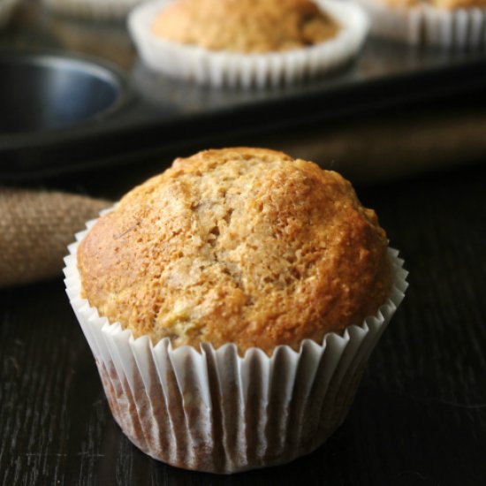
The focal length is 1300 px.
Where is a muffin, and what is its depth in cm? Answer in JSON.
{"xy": [232, 307], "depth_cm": 26.9}
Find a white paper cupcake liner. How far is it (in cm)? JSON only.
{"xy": [229, 387], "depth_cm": 27.4}
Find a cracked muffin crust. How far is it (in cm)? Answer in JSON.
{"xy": [237, 254], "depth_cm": 27.6}
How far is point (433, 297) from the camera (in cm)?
35.7
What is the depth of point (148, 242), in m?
0.281
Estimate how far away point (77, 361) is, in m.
0.332
